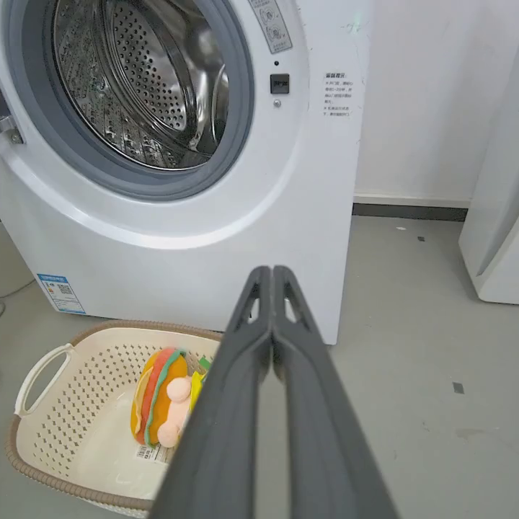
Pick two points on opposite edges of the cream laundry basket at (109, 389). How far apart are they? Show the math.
Actual span ~ 24.8 cm
Opposite edges: (66, 493), (138, 321)
Apparent span = sqrt((138 - 66)**2 + (493 - 321)**2) = 186 px
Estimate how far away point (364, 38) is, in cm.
35.8
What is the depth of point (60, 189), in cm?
58.4
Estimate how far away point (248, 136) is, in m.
0.47
